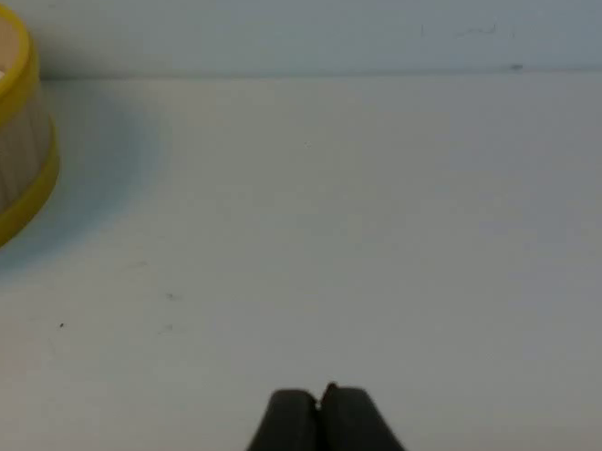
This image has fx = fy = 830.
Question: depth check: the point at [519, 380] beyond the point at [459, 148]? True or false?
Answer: False.

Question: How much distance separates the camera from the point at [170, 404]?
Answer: Approximately 32.4 centimetres.

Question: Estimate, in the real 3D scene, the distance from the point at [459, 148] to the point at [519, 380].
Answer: Approximately 19.5 centimetres.

